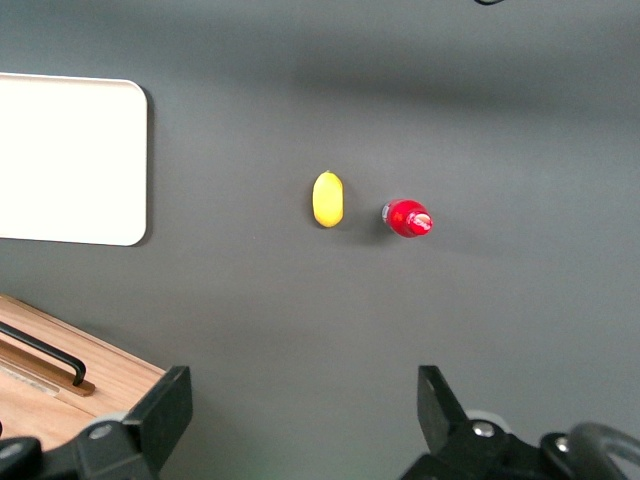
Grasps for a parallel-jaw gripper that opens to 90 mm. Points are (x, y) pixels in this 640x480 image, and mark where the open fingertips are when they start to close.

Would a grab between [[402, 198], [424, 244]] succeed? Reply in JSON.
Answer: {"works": true}

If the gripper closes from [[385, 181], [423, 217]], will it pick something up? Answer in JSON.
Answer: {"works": false, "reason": "finger_hits_object"}

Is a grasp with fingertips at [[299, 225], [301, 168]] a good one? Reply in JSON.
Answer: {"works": false, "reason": "misses"}

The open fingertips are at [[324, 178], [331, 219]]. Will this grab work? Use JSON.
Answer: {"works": false, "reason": "too_narrow"}

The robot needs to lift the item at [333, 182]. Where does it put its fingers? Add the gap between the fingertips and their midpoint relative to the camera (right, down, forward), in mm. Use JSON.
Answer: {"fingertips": [[307, 199], [348, 199]], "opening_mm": 65, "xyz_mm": [6, -65, 605]}

